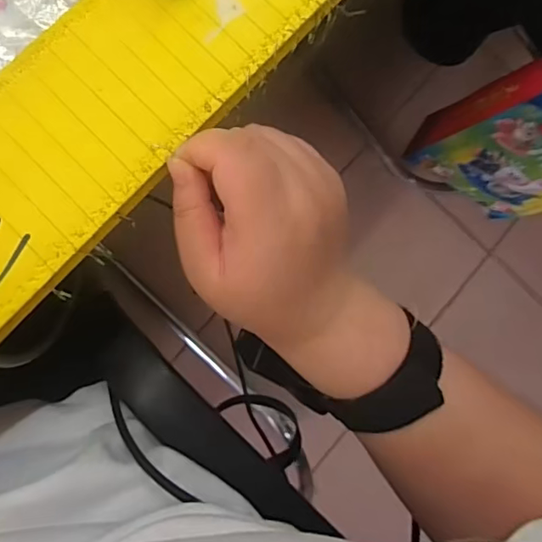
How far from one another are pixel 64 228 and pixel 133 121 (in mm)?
56

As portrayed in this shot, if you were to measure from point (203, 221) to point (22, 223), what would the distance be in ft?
0.258

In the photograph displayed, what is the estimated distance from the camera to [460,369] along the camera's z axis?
30.0 cm

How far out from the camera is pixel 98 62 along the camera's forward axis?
0.208 meters

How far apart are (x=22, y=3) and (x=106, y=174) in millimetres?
101

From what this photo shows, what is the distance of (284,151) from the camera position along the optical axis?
0.746ft

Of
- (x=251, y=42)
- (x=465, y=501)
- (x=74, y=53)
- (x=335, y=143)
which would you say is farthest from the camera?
(x=335, y=143)

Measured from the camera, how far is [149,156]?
0.219 m

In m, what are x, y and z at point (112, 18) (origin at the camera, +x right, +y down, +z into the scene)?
(-0.070, -0.114, 0.208)

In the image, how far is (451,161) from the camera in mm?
783

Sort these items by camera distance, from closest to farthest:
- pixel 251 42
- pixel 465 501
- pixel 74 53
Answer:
pixel 74 53 → pixel 251 42 → pixel 465 501

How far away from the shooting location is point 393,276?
104.7 centimetres

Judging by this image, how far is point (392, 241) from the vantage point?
1033mm

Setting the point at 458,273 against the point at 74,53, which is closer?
the point at 74,53

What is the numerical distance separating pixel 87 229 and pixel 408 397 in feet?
0.558

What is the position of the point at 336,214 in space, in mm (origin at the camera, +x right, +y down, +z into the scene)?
(27, -27, 241)

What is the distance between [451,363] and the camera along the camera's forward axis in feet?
0.989

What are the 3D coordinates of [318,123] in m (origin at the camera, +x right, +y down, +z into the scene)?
(0.084, -0.277, 0.960)

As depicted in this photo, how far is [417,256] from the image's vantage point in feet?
3.357

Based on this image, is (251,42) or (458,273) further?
(458,273)

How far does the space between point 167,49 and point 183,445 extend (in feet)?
0.727

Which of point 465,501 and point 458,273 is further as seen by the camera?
point 458,273

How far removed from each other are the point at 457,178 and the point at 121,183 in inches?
26.47
